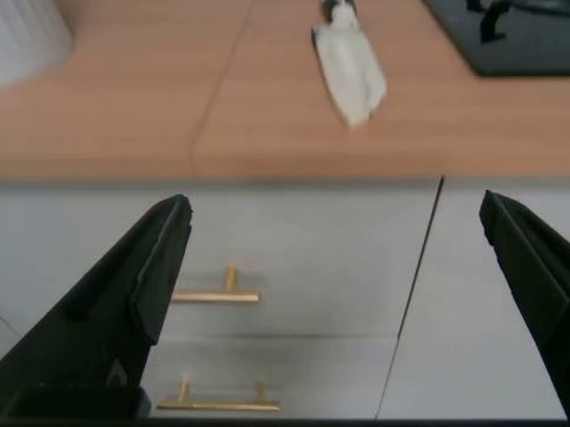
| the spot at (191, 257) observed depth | 14.1 in |
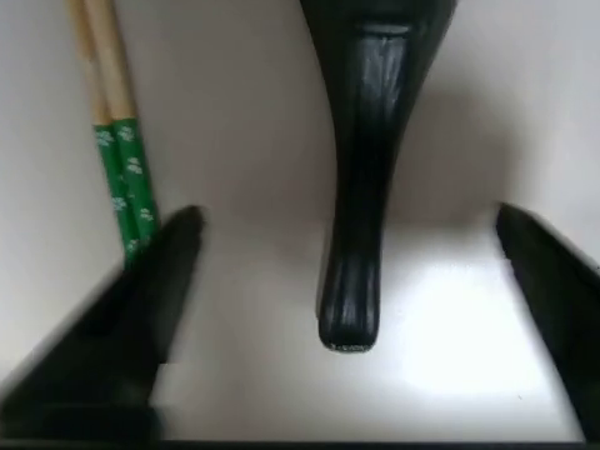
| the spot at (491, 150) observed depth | 5.5 in |
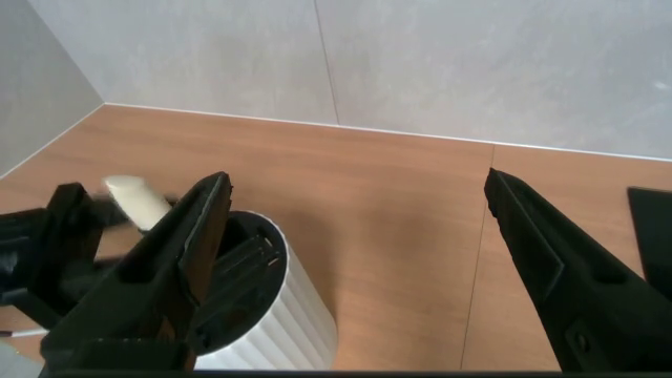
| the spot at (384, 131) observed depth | 29.1 in |
